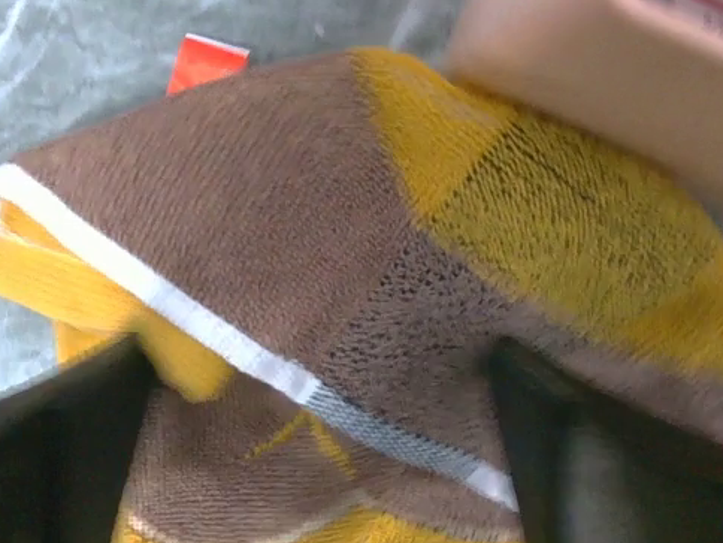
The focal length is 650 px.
Q: Please tell me the depth of point (350,213) as seen from the camera. Report lengths in cm.
A: 12.5 centimetres
Q: What's the camera depth reading for point (38,509), in cm?
A: 9.5 centimetres
Q: Please tell me the depth of point (266,8) as seen from the camera. Report lengths in cm.
A: 14.4 centimetres
Q: Report the point-to-point distance between point (350,213) and point (498,340). Report lengths in cm.
A: 4.0 centimetres
